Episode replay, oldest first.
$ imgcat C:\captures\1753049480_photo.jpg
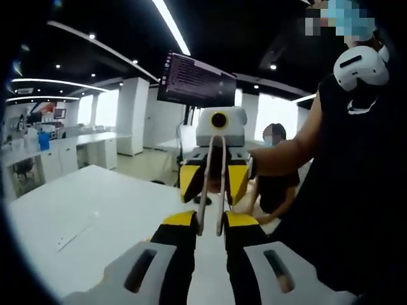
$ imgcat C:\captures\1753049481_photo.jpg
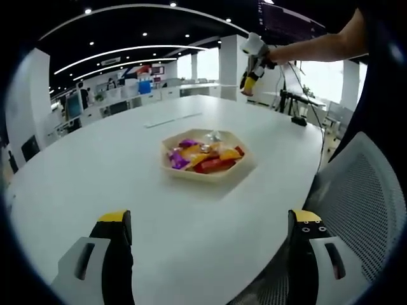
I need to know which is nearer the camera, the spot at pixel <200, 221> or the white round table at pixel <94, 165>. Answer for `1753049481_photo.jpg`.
The spot at pixel <200, 221>.
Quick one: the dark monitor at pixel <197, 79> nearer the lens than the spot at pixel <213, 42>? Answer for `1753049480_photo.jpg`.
Yes.
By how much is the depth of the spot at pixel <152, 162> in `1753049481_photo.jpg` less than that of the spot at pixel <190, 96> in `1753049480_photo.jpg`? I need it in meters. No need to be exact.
0.5 m.
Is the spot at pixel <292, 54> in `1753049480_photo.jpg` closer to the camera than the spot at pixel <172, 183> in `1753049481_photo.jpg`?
No.
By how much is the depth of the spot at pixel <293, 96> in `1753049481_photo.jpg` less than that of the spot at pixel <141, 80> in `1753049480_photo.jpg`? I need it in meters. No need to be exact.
2.9 m.
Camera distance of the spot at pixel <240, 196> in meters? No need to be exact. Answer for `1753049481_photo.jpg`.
0.2 m.
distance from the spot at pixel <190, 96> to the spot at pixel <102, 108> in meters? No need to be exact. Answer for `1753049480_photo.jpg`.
5.3 m.
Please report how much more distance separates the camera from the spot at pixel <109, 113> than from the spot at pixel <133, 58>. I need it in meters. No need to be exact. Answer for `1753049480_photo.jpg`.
1.6 m.
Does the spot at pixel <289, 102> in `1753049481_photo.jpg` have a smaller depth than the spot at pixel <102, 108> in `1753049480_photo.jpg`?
Yes.
